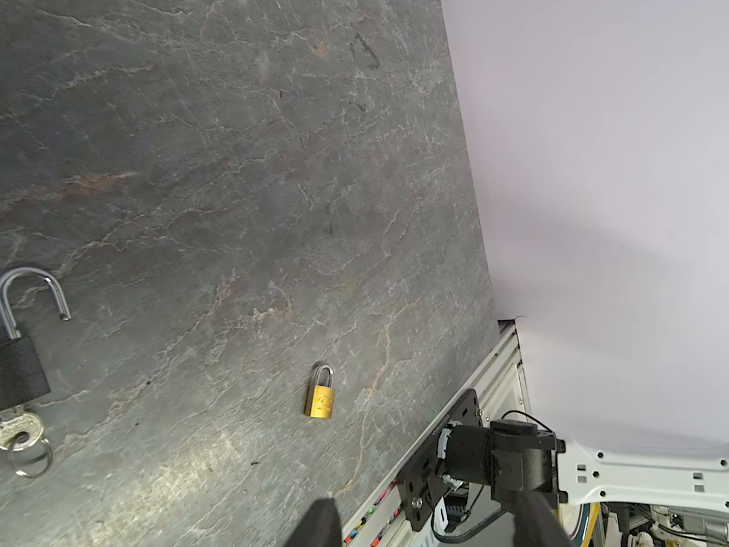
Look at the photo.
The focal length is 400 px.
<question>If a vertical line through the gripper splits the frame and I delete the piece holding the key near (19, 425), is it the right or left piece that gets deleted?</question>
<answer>left</answer>
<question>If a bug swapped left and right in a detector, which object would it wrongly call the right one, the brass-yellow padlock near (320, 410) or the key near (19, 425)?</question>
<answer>the key</answer>
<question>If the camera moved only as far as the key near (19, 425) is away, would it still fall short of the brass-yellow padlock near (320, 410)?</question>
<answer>yes</answer>
